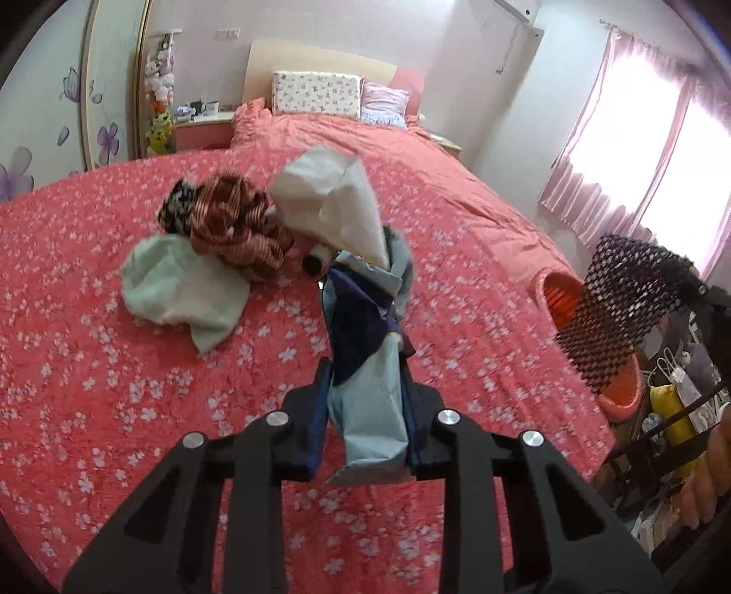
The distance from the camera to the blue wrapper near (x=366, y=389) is 96 mm.
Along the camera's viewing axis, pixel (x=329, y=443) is 146 mm out.
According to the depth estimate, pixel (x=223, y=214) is 156 mm from the camera.
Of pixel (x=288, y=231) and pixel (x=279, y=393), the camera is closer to pixel (x=279, y=393).
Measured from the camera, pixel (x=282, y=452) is 66 mm away.
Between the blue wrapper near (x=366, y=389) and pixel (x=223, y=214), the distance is 137 mm.
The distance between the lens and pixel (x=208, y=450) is 61 mm.
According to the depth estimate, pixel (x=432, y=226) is 348 mm from the camera.
